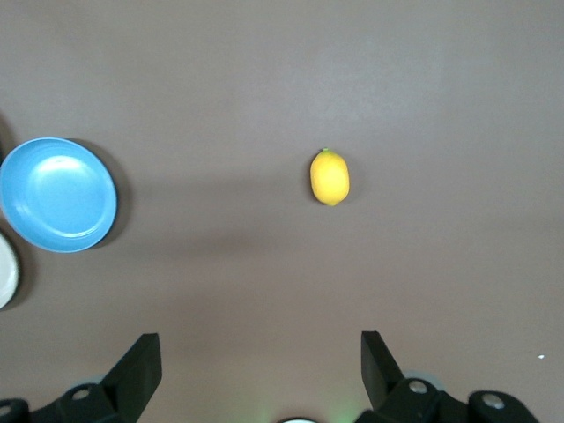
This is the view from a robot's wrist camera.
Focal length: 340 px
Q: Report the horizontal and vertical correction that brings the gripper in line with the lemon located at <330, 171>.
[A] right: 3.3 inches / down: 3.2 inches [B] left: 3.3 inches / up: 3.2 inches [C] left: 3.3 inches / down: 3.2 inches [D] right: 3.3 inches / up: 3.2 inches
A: [D]
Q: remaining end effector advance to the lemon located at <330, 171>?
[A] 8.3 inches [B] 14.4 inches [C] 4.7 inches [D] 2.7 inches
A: [B]
